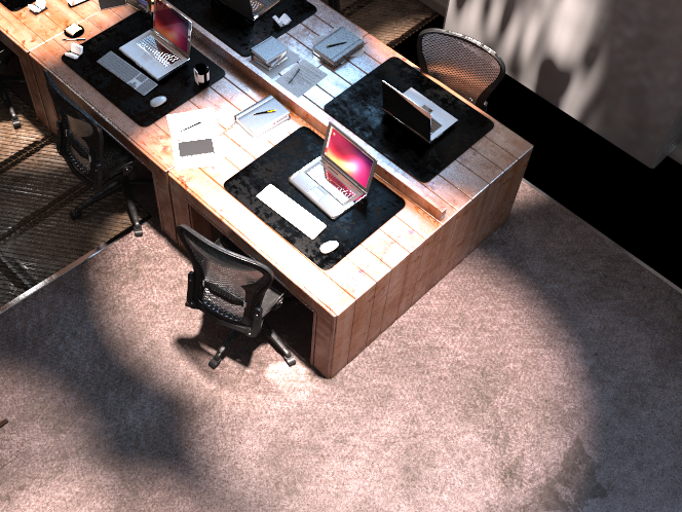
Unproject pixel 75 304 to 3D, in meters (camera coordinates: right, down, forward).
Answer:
(-1.64, 0.30, 5.58)

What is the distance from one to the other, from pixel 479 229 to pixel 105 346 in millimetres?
2423

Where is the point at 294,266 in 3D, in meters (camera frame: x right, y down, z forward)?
(-0.26, 0.06, 4.95)

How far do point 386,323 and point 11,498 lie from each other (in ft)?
7.68

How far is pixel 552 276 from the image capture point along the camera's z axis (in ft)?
19.4

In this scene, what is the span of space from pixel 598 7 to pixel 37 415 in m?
4.25

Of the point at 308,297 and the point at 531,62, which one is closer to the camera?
the point at 308,297

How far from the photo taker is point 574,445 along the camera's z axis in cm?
525

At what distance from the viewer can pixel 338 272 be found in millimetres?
4948

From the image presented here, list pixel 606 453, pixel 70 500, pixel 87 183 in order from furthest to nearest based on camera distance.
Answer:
1. pixel 87 183
2. pixel 606 453
3. pixel 70 500

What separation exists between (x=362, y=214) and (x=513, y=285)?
4.14 feet

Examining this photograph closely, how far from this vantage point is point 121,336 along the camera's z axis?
5.47 m

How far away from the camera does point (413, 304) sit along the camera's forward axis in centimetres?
572

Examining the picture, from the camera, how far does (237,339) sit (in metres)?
5.51

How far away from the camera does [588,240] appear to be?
20.0ft

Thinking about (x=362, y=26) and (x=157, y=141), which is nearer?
(x=157, y=141)

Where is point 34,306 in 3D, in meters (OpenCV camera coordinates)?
(-1.89, 0.31, 5.55)

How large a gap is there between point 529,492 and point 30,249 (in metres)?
3.41

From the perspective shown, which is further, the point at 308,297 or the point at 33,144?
the point at 33,144

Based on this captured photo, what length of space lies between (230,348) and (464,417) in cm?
145

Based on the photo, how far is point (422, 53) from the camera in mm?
5787

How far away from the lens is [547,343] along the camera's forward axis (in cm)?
562

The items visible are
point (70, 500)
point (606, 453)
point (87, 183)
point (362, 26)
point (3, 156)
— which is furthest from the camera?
point (362, 26)
